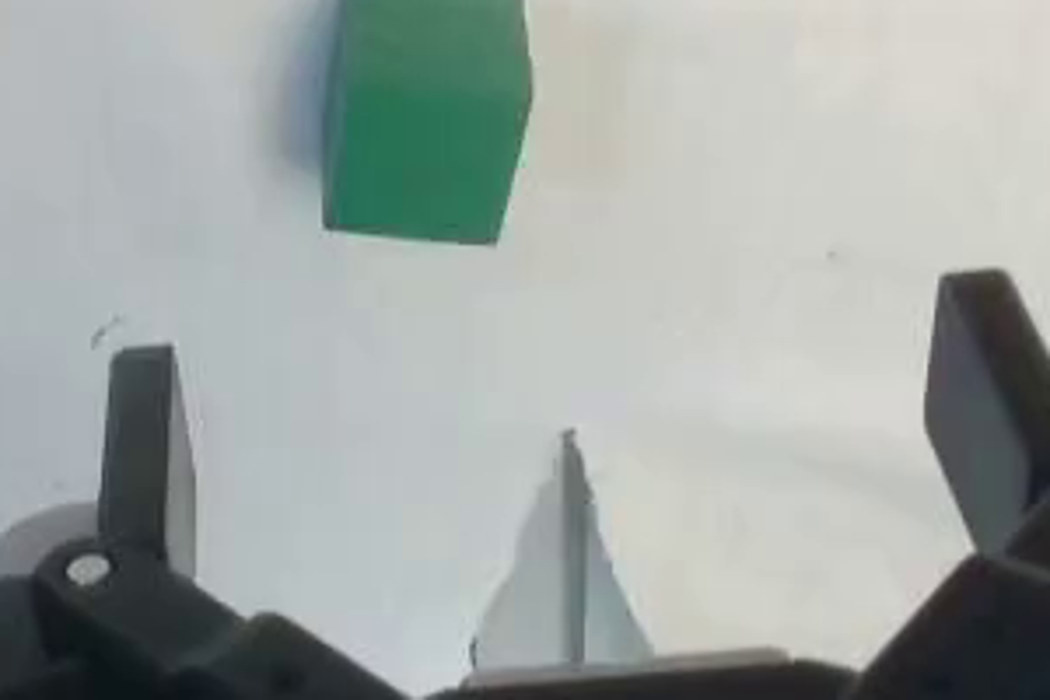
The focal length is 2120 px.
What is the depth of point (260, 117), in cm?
60.9
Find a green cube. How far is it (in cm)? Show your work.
Location: (421, 106)
Edge pixels: (331, 99), (526, 120)
Size in pixels = √((526 - 331)² + (120 - 99)²) = 196 px
True size ≈ 5.1 cm
Depth = focal length · true size / size in pixels = 2120 · 5.1 / 196 = 55.2 cm
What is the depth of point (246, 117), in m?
0.609
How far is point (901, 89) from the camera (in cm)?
60.4
